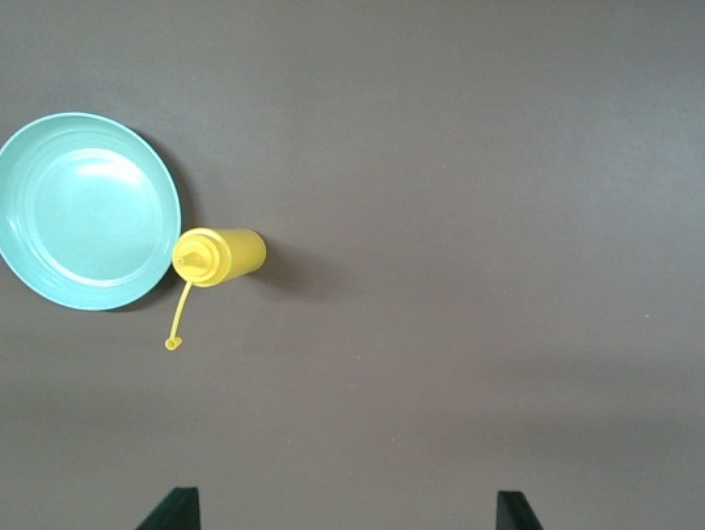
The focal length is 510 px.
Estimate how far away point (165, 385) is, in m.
0.575
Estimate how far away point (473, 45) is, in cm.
50.9
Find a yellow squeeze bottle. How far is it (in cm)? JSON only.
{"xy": [209, 256], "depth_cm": 40.4}
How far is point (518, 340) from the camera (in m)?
0.564
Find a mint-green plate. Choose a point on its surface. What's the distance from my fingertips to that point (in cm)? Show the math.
Where the fingertips would meet: at (352, 502), depth ≈ 16.4 cm
Mint-green plate: at (84, 213), depth ≈ 53.3 cm
Forward = object depth − fingertip depth = 53.3 − 16.4 = 36.9 cm
Right of the fingertips ≈ -30.9 cm
Down from the fingertips ≈ -17.0 cm
Total distance = √(forward² + right² + down²) = √(36.9² + (-30.9)² + (-17.0)²) = 51.0 cm
